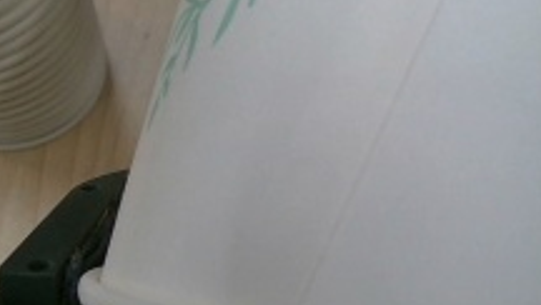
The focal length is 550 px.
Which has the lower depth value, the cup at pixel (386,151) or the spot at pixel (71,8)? The cup at pixel (386,151)
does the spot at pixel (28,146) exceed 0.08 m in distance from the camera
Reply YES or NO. YES
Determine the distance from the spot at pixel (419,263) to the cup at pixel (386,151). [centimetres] 1.2 cm
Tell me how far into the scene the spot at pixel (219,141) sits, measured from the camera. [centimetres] 6.2 cm
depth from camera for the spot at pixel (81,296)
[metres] 0.067 m
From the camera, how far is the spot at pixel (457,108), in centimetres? 5.7 cm
